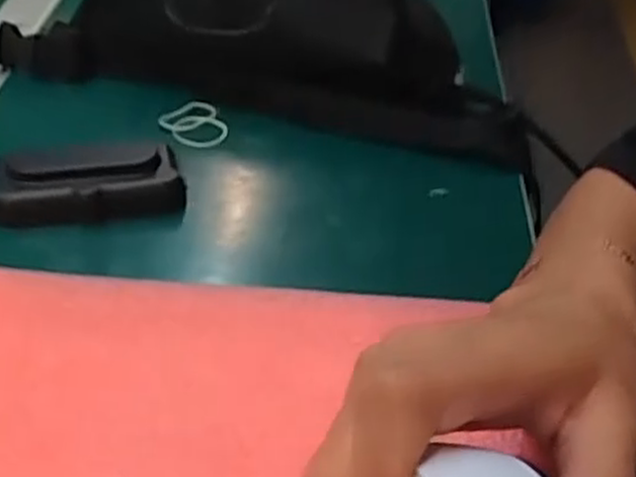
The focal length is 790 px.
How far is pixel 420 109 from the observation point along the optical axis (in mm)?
518

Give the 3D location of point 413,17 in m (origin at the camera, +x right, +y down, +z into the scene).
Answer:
(0.059, -0.137, 0.512)

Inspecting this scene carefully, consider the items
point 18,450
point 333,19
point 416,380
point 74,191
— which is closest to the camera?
point 416,380

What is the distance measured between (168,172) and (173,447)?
0.177 metres

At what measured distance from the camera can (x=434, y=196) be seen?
0.475 metres

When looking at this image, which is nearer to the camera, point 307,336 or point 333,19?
point 307,336

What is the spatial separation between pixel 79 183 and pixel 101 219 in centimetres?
2.4

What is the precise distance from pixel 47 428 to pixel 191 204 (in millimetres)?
174

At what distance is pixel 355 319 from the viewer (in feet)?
1.253

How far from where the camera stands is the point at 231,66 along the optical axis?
0.529 m

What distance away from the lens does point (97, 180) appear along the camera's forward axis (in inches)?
17.14

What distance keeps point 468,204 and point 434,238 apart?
0.033 m

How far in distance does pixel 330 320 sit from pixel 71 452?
0.135 m

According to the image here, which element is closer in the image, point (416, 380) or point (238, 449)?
point (416, 380)

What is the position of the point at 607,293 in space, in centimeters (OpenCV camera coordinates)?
(9.1, 1.8, 25.7)

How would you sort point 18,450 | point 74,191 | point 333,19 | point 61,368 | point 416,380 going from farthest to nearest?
point 333,19
point 74,191
point 61,368
point 18,450
point 416,380

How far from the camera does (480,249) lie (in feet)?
1.488

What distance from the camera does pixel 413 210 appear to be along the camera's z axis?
46.9 centimetres

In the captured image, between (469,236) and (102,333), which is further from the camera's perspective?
(469,236)

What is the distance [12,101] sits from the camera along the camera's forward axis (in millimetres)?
530

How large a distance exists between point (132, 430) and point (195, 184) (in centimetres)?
18.1

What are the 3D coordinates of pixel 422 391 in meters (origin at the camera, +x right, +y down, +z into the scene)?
(0.022, 0.032, 0.164)

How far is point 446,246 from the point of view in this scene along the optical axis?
17.82 inches
